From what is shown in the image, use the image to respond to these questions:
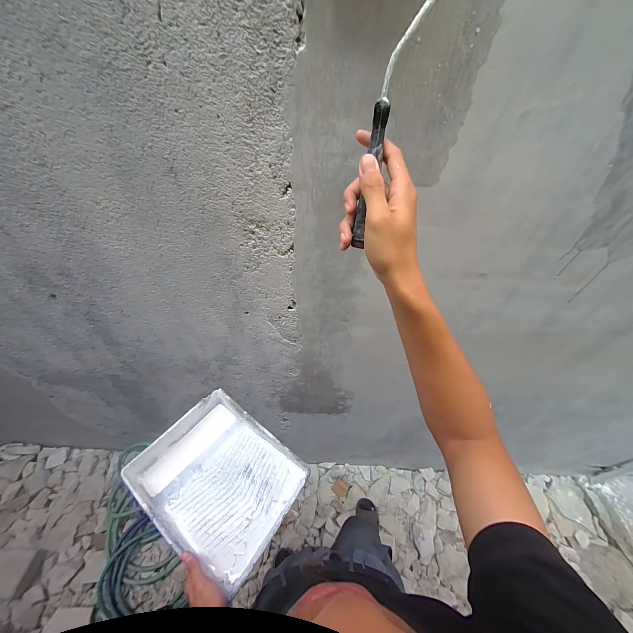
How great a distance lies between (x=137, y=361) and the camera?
2.681ft

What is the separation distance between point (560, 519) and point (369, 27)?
2211 mm

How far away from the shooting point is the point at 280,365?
80.1 centimetres

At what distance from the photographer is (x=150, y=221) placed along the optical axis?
1.545 ft

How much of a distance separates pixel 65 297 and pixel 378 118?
2.433 ft

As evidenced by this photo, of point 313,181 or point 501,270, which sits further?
point 501,270

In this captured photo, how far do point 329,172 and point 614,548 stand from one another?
2241 millimetres

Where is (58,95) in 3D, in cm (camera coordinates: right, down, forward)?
(-32.4, -27.8, 34.4)

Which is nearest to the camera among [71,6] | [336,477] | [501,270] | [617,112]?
[71,6]

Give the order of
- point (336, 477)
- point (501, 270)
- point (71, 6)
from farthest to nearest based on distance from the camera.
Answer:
point (336, 477) → point (501, 270) → point (71, 6)

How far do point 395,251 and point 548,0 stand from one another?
29.4cm

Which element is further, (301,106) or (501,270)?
(501,270)

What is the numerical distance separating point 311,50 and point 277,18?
43mm

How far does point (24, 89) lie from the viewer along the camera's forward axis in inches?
13.43

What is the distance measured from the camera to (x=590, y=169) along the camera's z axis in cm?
38.6

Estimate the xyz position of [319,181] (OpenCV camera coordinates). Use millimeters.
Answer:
(5, -202, 410)

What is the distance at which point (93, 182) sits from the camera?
0.42 m

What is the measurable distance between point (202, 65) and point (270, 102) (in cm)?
8.3

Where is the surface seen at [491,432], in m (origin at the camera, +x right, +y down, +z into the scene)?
(0.221, 0.146, 0.345)

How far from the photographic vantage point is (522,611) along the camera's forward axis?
0.700ft

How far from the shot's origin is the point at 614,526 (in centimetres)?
141.6

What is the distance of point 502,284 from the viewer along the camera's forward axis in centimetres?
54.4

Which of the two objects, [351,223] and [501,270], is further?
[501,270]
